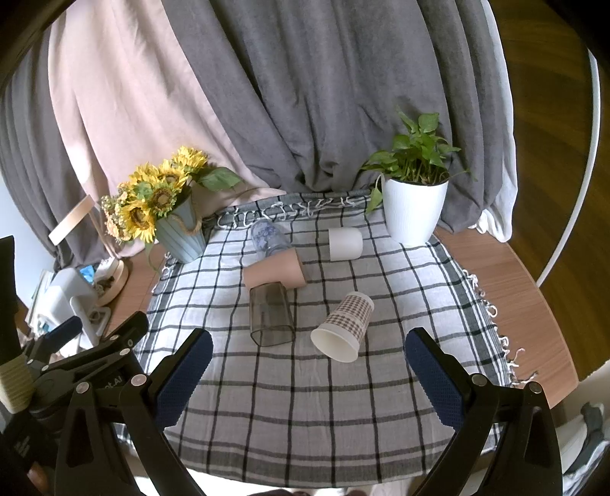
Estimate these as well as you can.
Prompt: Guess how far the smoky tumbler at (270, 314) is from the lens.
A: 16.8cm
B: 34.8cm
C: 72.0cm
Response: B

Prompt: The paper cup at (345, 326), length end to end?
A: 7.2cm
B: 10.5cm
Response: B

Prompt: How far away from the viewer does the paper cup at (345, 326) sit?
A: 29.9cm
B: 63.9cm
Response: A

